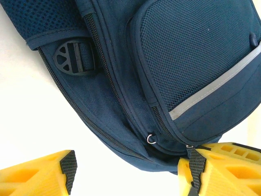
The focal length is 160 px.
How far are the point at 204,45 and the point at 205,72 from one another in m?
0.029

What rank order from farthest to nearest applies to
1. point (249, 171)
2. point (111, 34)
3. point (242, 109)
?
1. point (242, 109)
2. point (111, 34)
3. point (249, 171)

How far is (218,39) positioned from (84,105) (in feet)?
0.538

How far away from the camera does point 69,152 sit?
0.086 meters

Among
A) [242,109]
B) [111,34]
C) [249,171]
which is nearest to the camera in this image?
[249,171]

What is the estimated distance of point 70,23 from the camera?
13.0 cm

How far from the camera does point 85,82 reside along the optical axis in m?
0.142

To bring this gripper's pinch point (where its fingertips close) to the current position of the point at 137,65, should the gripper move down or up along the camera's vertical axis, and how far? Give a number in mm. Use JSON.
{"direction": "up", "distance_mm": 61}

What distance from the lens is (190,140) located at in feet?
0.536

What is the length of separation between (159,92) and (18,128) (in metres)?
0.132

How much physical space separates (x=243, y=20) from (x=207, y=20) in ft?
0.253

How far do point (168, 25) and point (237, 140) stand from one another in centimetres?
52.3

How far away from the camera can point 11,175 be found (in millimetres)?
65

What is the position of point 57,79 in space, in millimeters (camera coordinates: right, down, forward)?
(-63, -15, 137)

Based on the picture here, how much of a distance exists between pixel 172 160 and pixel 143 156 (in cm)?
3.6

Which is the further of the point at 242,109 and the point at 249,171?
the point at 242,109

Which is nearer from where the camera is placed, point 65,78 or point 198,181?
point 198,181

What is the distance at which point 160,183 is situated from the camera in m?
0.276

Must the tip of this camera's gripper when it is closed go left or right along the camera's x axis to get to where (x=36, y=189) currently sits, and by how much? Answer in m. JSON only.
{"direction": "left", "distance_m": 0.036}

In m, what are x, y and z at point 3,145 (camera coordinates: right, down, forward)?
(-0.112, 0.042, 0.139)

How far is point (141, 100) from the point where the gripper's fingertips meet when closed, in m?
0.063

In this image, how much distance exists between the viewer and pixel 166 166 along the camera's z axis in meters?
0.188

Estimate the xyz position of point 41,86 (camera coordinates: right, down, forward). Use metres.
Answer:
(-0.087, -0.011, 0.155)

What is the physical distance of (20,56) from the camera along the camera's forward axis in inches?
5.64

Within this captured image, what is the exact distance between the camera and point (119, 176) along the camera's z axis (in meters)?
0.220

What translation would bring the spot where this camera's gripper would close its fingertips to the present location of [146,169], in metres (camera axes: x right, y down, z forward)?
(0.019, 0.058, 0.113)

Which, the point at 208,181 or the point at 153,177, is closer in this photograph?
the point at 208,181
